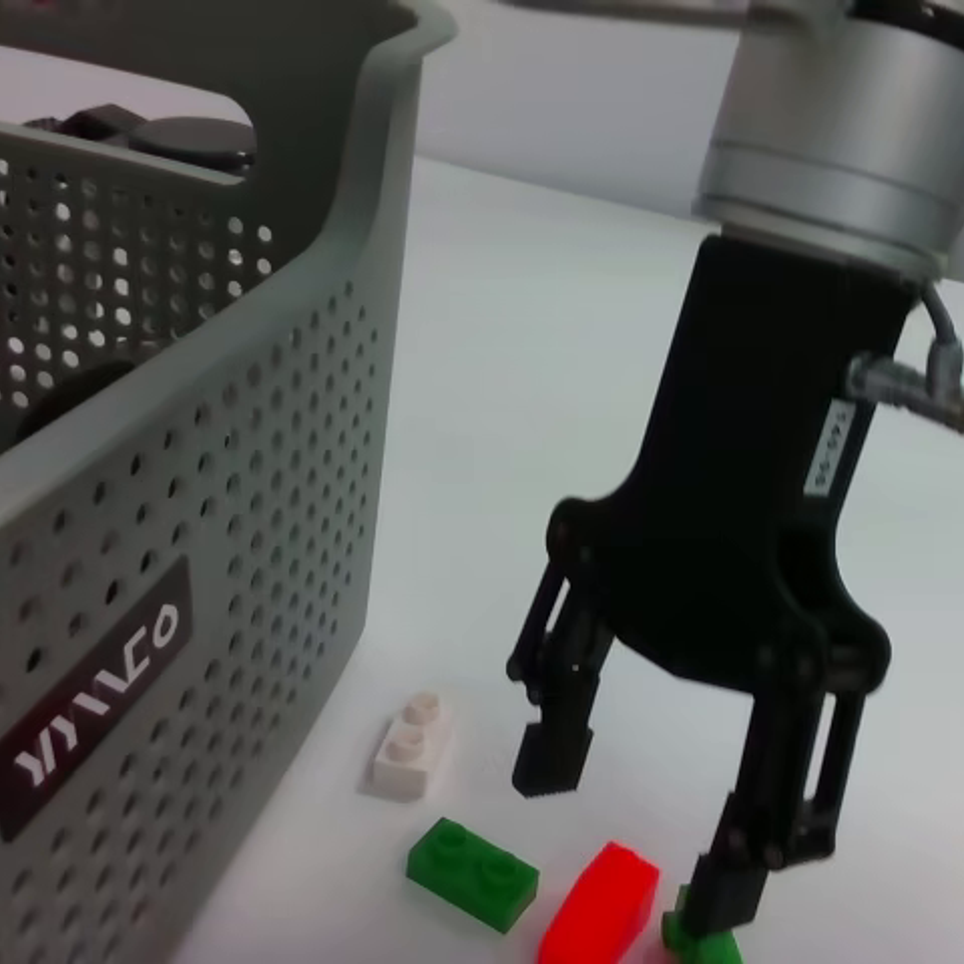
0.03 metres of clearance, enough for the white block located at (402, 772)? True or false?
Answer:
True
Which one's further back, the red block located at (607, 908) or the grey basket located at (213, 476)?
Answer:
The red block
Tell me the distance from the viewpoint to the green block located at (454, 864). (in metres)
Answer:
0.314 metres
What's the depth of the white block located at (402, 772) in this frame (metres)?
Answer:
0.340 metres
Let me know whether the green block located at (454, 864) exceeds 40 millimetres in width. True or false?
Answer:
False
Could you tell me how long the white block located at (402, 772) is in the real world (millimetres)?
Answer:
32 millimetres
